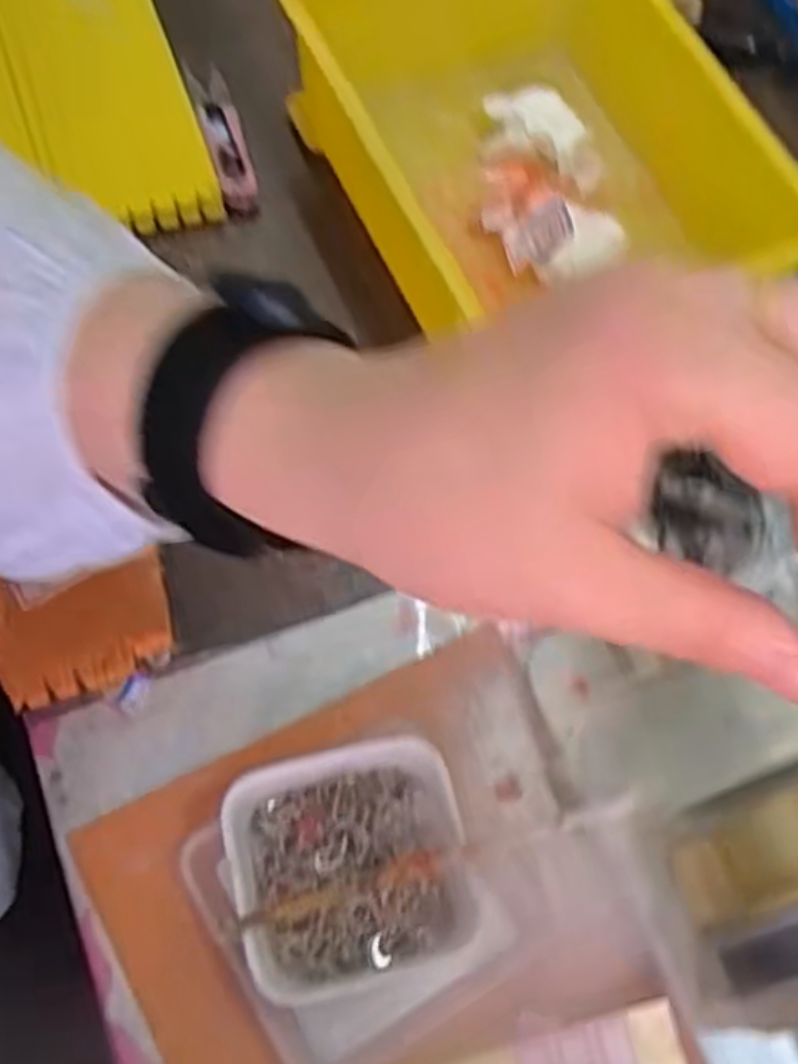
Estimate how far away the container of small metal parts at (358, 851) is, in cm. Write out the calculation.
Endpoints: (307, 754), (362, 992)
Real span ≈ 8.8 cm
Apparent span = sqrt((362 - 307)^2 + (992 - 754)^2) = 244 px
Focal length ≈ 1000 px
Distance = focal length * real span / apparent span = 1000 * 8.8 / 244 = 36.1 cm
